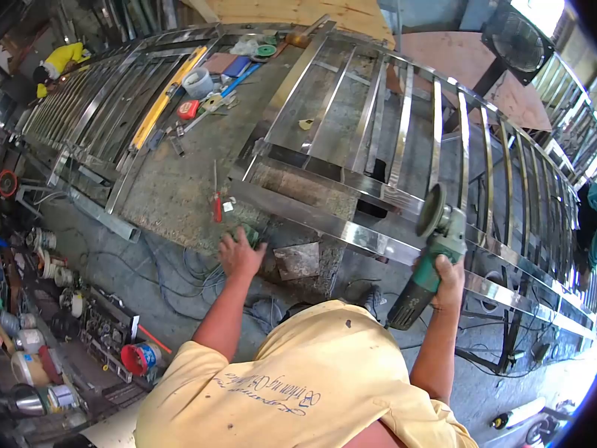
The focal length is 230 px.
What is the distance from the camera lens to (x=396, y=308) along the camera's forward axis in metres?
0.405

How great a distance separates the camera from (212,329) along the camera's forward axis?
1.254 feet

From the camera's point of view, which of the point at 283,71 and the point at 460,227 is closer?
the point at 460,227

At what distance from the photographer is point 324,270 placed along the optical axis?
61.0 centimetres

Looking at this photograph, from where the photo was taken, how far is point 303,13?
115.2 cm

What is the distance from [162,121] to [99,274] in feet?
4.443

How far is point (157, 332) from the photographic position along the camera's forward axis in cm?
111.9

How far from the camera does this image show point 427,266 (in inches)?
14.25

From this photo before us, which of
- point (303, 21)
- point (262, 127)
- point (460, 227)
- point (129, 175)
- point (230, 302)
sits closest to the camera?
point (460, 227)

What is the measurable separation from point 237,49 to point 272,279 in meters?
0.953

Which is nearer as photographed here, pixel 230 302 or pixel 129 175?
pixel 230 302

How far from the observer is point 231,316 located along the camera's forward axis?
42.2 cm

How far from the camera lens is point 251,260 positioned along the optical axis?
1.770 feet

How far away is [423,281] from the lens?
36.7 cm

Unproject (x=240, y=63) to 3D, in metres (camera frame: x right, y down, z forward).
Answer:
(-0.225, -0.654, 0.749)

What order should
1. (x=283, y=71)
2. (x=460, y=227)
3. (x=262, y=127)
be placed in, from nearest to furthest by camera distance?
(x=460, y=227) < (x=262, y=127) < (x=283, y=71)

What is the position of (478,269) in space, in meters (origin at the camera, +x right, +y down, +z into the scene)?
(1.173, 0.305, 1.130)

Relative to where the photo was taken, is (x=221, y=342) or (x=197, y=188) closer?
(x=221, y=342)

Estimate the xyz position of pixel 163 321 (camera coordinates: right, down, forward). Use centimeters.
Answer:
(-82.9, 62.4, 115.8)

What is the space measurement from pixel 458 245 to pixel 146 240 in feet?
5.256

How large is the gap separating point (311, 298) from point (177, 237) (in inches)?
17.20

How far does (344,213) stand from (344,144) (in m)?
0.220

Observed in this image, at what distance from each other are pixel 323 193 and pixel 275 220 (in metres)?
0.158
